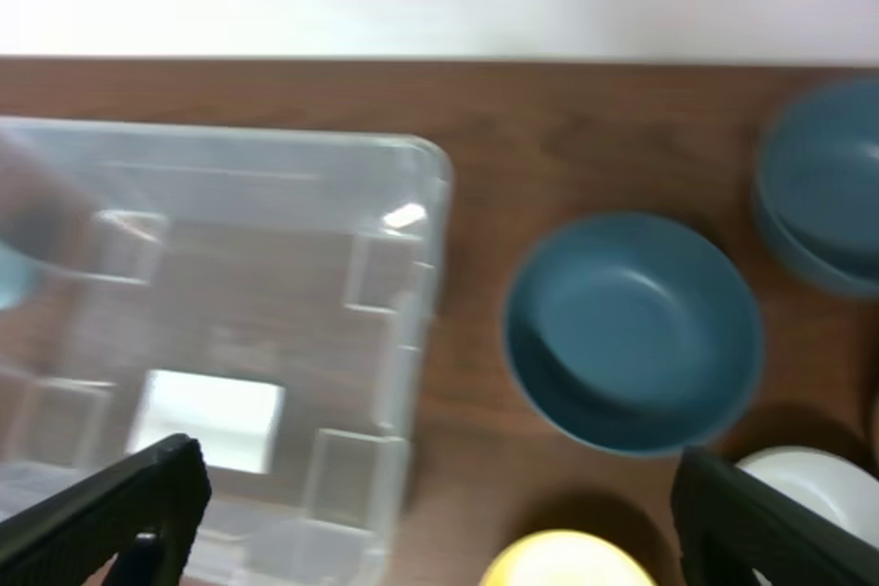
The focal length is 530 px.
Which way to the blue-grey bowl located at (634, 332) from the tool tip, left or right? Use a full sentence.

Compared with the jaws, the blue-grey bowl located at (634, 332) is off to the right.

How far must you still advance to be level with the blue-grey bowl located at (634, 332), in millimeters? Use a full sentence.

Counting only the direction the gripper points, the blue-grey bowl located at (634, 332) is ahead of the jaw tips by 292 millimeters.

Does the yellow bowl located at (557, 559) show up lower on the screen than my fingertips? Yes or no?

Yes.

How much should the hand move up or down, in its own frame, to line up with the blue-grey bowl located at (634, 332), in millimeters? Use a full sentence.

For the arm to point straight at the blue-grey bowl located at (634, 332), its up/down shift in the gripper's frame is 130 millimeters down.

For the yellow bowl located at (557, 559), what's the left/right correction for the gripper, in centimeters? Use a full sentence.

The lateral move that lines the hand up with the yellow bowl located at (557, 559) is 8.5 centimeters right.

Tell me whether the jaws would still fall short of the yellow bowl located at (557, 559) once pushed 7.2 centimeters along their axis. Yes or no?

Yes.

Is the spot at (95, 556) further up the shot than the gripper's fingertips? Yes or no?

No.

